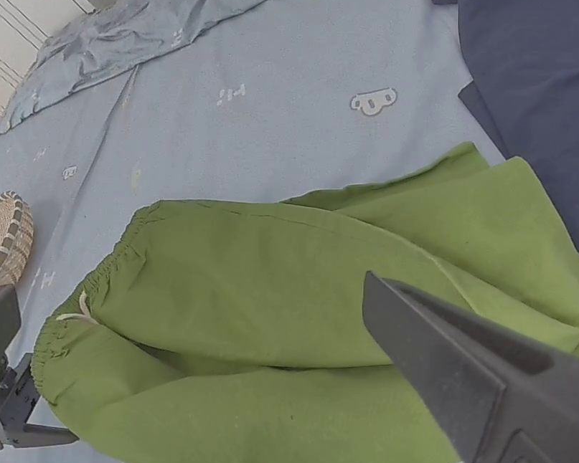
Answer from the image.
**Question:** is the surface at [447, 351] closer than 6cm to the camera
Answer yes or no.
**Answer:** No.

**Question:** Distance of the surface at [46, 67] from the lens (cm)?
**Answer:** 93.9cm.

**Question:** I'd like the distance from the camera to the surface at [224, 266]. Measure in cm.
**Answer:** 34.7cm.

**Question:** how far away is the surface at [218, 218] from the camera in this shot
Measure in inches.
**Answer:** 15.2in.

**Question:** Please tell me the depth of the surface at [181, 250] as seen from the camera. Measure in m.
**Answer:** 0.391m.

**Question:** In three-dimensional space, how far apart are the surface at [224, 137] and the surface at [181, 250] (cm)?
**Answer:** 18.3cm.

